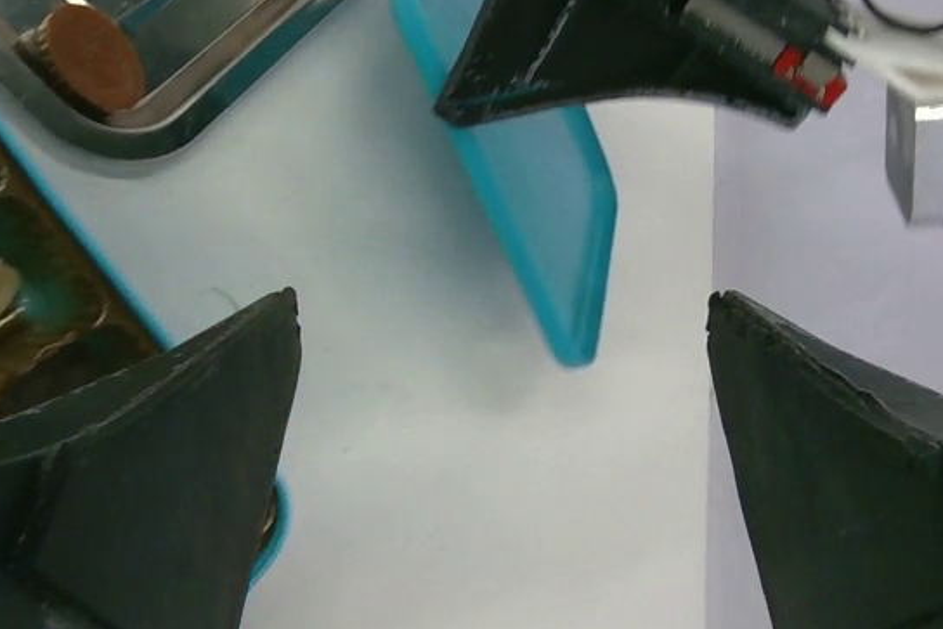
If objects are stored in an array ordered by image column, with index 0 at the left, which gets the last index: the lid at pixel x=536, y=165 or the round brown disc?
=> the lid
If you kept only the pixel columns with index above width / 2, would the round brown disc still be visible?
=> no
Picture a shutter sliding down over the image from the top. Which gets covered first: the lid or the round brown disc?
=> the round brown disc
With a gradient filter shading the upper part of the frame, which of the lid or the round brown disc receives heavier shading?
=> the round brown disc
